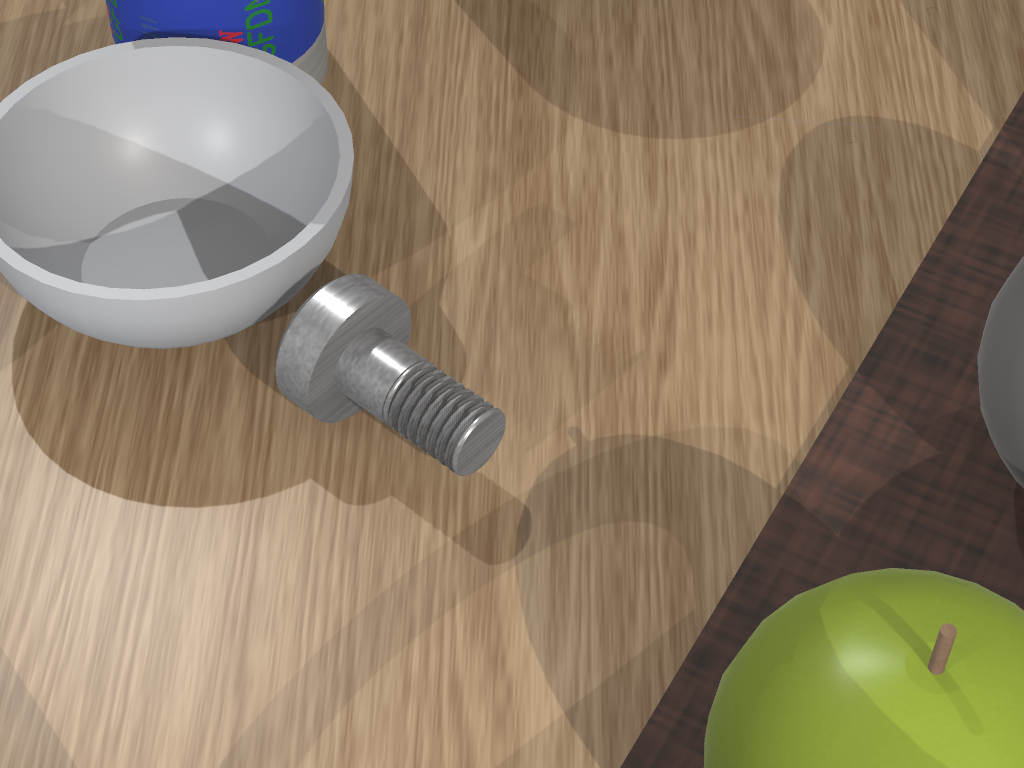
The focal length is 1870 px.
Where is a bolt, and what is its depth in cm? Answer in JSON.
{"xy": [381, 374], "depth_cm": 37.5}
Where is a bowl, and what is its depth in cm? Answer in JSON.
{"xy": [169, 189], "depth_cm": 43.4}
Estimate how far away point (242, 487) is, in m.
0.384
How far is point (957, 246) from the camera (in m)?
0.430
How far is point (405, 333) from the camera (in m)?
0.395
